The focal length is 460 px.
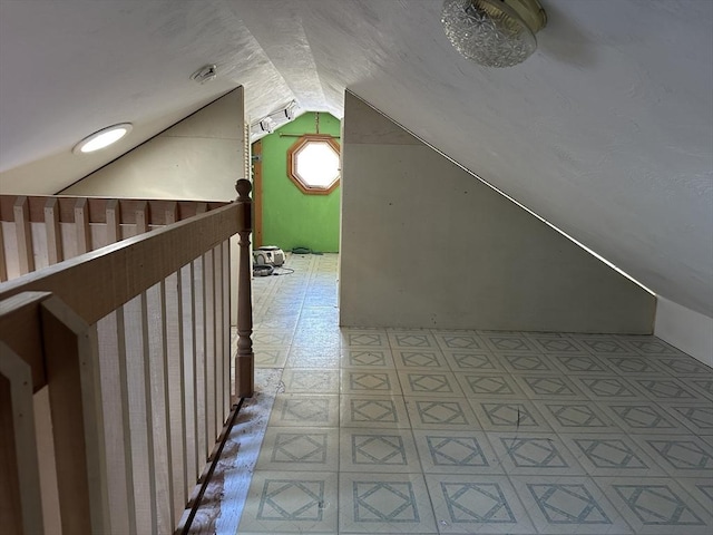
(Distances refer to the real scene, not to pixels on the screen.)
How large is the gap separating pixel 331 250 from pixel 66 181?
12.7 feet

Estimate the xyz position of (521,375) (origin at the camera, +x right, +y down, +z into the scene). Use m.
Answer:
(0.94, 0.61, 2.62)

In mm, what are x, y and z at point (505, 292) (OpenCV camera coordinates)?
(1072, 181, 3322)

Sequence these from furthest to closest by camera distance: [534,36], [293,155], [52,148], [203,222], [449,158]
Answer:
[293,155] → [449,158] → [52,148] → [203,222] → [534,36]

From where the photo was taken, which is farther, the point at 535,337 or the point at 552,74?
the point at 535,337

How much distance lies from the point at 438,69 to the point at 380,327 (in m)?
2.14

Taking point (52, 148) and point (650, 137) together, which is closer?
point (650, 137)

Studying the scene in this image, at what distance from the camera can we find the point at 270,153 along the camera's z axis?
624 centimetres

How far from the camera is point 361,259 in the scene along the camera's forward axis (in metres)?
3.29

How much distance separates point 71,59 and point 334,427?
5.51ft

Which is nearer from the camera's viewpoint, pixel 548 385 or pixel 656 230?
pixel 656 230

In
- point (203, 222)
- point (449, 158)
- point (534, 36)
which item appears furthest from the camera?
point (449, 158)

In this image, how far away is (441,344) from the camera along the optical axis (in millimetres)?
3057

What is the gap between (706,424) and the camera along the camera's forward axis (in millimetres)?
2154

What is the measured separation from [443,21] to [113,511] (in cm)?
142

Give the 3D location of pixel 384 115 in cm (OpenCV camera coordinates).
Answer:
(19, -103, 311)

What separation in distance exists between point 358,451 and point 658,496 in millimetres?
1092

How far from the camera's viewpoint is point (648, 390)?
2.48 meters

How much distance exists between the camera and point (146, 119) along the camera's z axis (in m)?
2.67

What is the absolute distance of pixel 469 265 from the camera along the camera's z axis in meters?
3.29

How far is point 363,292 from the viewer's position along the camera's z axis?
3.32 metres

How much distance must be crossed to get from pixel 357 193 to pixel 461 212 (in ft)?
2.45

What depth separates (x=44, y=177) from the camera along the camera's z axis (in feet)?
8.61
